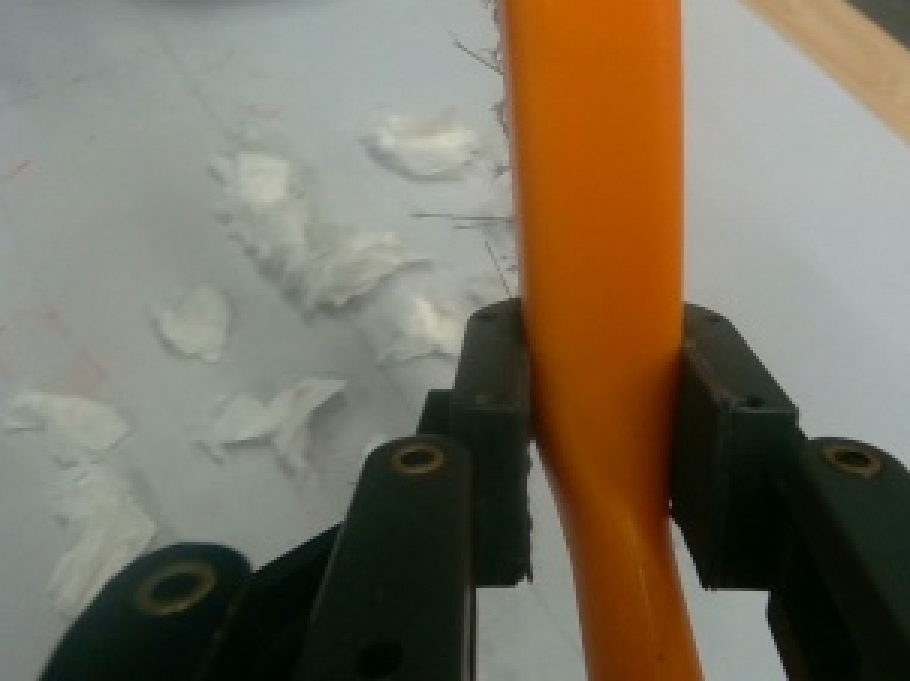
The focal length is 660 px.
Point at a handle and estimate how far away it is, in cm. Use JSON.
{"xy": [598, 185], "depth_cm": 8.4}
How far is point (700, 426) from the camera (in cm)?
8.2
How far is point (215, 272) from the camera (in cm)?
26.7
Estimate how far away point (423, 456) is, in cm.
7.3
